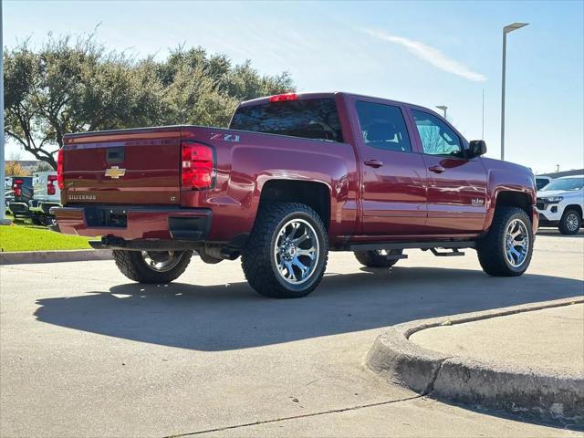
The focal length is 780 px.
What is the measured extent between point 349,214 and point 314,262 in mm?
657

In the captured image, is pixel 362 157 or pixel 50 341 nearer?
pixel 50 341

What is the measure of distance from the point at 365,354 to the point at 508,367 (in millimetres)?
1169

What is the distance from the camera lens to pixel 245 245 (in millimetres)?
7039

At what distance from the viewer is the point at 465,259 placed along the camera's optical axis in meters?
12.7

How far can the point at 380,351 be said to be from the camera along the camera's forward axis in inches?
178

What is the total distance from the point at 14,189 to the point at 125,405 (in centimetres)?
2085

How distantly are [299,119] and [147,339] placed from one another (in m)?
3.65

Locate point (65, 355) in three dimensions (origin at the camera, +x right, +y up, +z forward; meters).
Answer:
(-1.41, -0.85, 4.86)

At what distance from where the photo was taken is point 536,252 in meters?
14.1

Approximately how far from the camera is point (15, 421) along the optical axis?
3646mm

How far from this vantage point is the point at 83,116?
29984mm

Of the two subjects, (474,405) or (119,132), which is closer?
(474,405)

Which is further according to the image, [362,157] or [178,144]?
[362,157]

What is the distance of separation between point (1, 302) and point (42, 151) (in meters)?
26.3

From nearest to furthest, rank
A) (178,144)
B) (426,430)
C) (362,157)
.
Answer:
(426,430)
(178,144)
(362,157)

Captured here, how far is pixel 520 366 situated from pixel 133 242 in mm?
4027

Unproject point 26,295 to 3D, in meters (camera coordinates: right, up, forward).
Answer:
(-2.55, -0.73, 7.51)

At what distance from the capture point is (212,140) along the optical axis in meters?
6.46

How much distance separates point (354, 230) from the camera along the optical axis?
7895 millimetres

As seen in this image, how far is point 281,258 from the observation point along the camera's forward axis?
7.23m

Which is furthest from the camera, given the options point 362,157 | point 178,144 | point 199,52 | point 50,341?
point 199,52

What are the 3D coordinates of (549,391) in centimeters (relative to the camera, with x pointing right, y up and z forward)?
(124, -83, 378)
